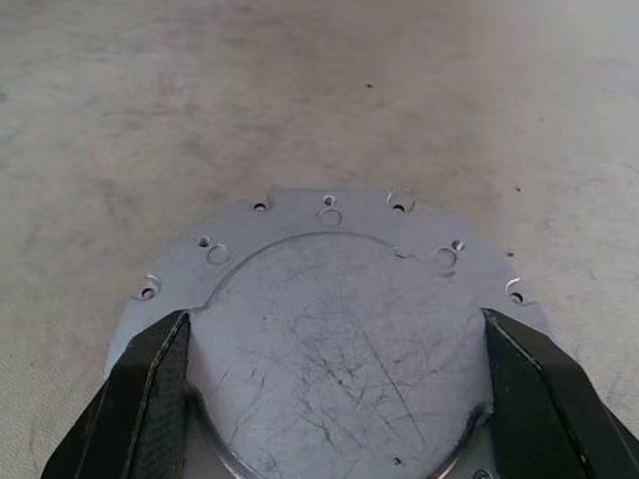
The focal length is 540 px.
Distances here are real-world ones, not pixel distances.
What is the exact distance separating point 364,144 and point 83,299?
0.097 metres

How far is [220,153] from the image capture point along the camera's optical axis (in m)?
0.171

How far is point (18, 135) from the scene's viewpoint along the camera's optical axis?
0.566 ft

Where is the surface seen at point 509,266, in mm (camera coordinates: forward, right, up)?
(112, 38, -6)

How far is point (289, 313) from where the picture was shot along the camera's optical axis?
104mm

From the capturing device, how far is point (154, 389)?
0.253 feet

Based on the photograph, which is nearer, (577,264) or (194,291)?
(194,291)

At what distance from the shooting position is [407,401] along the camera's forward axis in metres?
0.095

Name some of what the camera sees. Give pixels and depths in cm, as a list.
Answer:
- lid [335, 374]: 9.7 cm

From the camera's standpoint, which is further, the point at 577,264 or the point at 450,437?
the point at 577,264

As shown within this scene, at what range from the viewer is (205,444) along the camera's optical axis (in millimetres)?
92

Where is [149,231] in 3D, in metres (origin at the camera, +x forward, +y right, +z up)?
(0.150, -0.048, 0.002)

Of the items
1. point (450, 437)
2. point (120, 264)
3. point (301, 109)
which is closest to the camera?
point (450, 437)

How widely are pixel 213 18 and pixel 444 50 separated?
0.091m

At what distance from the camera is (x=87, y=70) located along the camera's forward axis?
0.194 metres

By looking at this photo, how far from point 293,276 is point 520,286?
4.5cm

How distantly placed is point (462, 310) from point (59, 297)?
99mm

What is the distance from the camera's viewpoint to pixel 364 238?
114 millimetres
